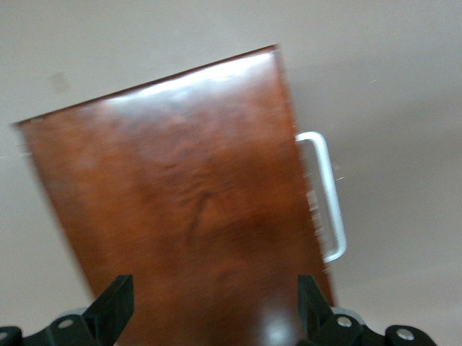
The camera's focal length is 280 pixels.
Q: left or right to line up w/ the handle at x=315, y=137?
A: Right
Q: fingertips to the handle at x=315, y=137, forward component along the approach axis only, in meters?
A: 0.31 m
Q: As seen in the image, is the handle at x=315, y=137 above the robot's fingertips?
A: Yes
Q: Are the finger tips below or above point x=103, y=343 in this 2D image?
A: Above
